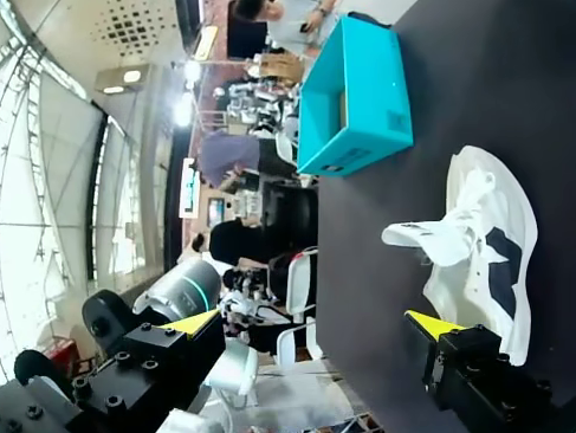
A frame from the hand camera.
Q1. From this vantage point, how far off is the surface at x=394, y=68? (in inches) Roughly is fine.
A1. roughly 16 inches

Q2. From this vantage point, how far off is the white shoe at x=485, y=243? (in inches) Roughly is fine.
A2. roughly 7 inches

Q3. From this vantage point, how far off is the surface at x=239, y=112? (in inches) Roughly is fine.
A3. roughly 180 inches

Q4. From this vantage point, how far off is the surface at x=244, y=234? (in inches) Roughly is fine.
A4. roughly 87 inches

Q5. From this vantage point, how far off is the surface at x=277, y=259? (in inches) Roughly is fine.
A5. roughly 66 inches

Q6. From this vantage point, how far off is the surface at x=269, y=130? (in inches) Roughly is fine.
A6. roughly 188 inches

